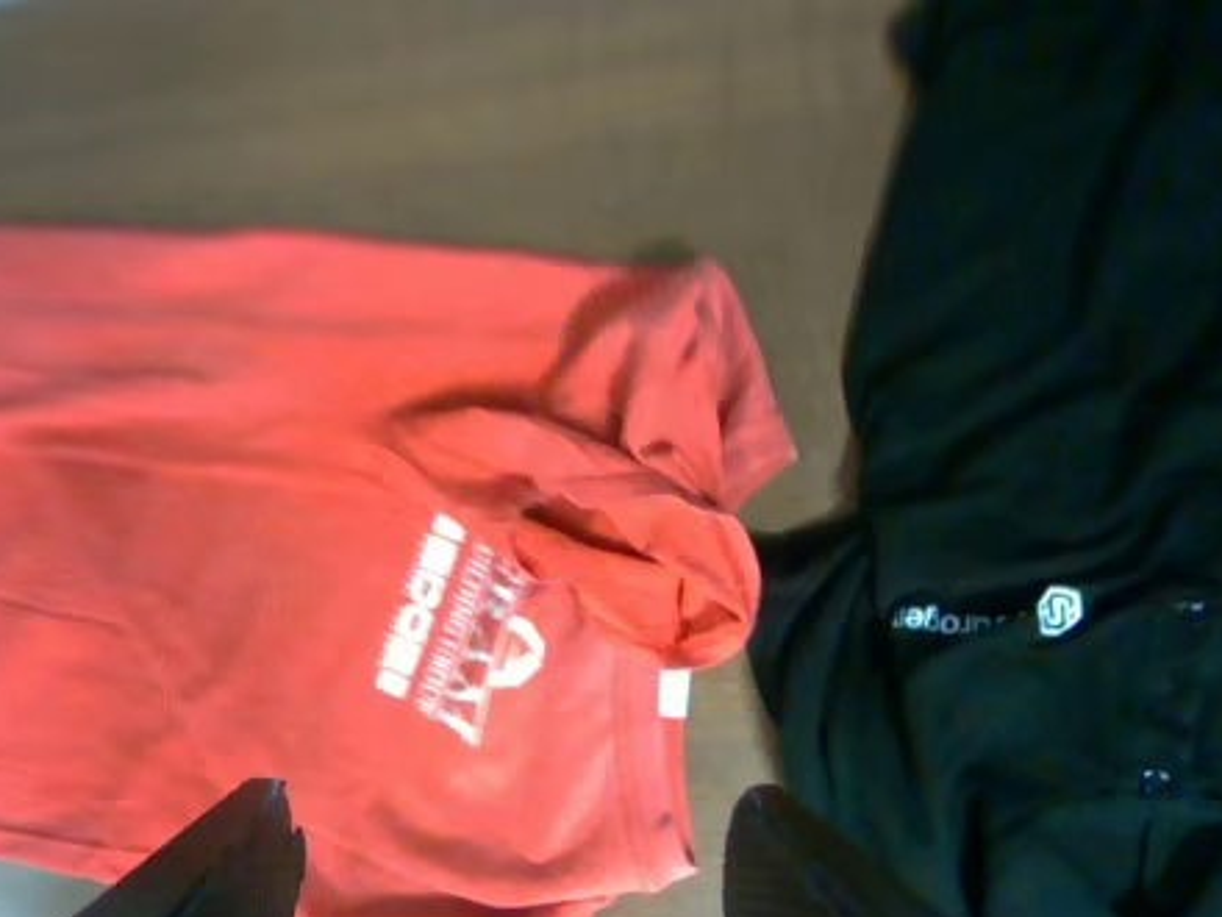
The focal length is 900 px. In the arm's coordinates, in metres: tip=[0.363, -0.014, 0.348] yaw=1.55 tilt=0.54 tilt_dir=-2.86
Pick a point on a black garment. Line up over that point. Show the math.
Black garment: pixel (1081, 643)
Where the gripper would land: (641, 629)
Gap right in the picture ≈ 0.195 m
Gap up in the picture ≈ -0.003 m
Picture right, in the arm's axes = (cos(yaw), sin(yaw)) = (cos(1.55), sin(1.55)) = (0.021, 1.000)
Picture up, in the arm's axes = (-sin(yaw), cos(yaw)) = (-1.000, 0.021)
Move = gap right × picture right + gap up × picture up = 0.195 × (0.021, 1.000) + (-0.003) × (-1.000, 0.021) = (0.007, 0.195) m
Target = tip + move = (0.363, -0.014) + (0.007, 0.195) = (0.370, 0.181) m
Length of the move = √(0.007² + 0.195²) = 0.195 m
Lined up before moving (within 0.02 m)? 0.195 ≥ 0.02, so no
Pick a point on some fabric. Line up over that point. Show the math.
Fabric: pixel (193, 512)
Where the gripper would land: (641, 629)
Gap right in the picture ≈ -0.249 m
Gap up in the picture ≈ 0.061 m
Picture right, in the arm's axes = (cos(yaw), sin(yaw)) = (cos(1.55), sin(1.55)) = (0.021, 1.000)
Picture up, in the arm's axes = (-sin(yaw), cos(yaw)) = (-1.000, 0.021)
Move = gap right × picture right + gap up × picture up = -0.249 × (0.021, 1.000) + 0.061 × (-1.000, 0.021) = (-0.066, -0.248) m
Target = tip + move = (0.363, -0.014) + (-0.066, -0.248) = (0.297, -0.262) m
Length of the move = √((-0.066)² + (-0.248)²) = 0.257 m
Lined up before moving (within 0.02 m)? 0.257 ≥ 0.02, so no
